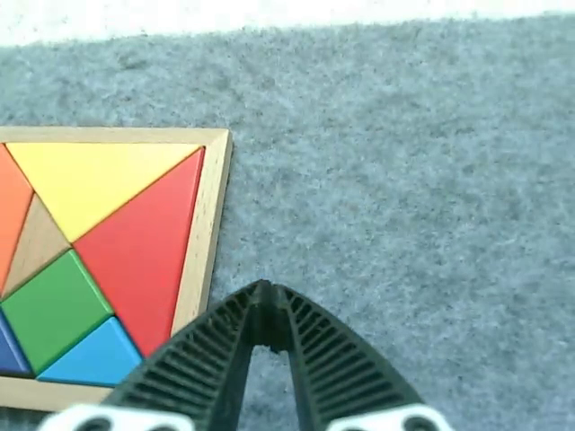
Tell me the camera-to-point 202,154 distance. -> 18.1 cm.
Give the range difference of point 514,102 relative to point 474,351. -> 3.7 cm.
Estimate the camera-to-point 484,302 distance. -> 15.4 cm.
